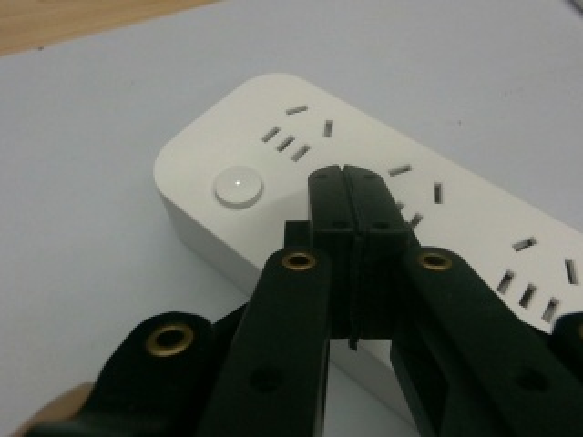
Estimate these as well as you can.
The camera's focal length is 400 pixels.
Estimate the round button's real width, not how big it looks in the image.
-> 0.6 inches
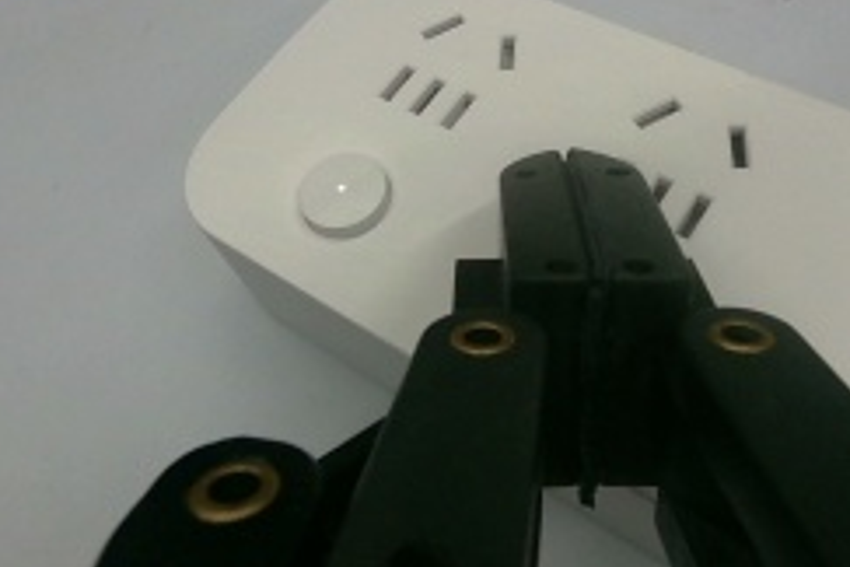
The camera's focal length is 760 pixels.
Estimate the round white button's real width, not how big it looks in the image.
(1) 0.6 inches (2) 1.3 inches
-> 1
